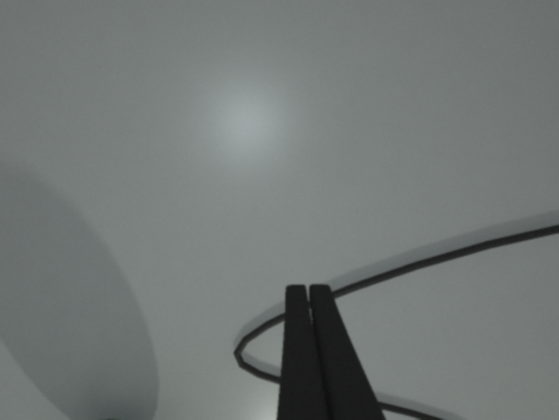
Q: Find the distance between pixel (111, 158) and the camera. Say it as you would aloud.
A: fourteen centimetres
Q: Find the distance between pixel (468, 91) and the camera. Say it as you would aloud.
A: thirteen centimetres
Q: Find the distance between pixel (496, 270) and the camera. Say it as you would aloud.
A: sixteen centimetres
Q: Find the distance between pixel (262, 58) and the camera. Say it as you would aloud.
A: twelve centimetres
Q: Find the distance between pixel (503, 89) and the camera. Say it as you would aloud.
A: thirteen centimetres
